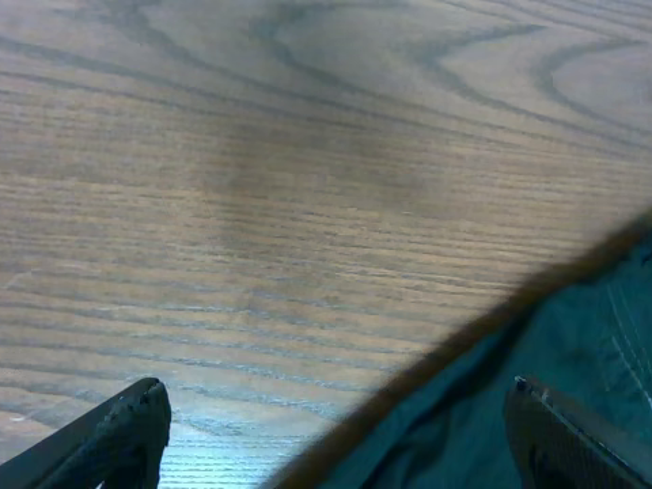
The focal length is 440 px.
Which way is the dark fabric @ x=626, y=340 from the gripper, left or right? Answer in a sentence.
Horizontally, the dark fabric @ x=626, y=340 is offset from the gripper to the right.

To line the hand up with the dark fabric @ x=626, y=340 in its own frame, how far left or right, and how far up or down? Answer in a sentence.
The sideways and vertical offset from the gripper's axis to the dark fabric @ x=626, y=340 is 7.8 inches to the right and 4.6 inches down.

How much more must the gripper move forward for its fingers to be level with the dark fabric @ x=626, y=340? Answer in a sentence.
Measured along the approach axis, the fingertips are short of the dark fabric @ x=626, y=340 by 6.7 inches.

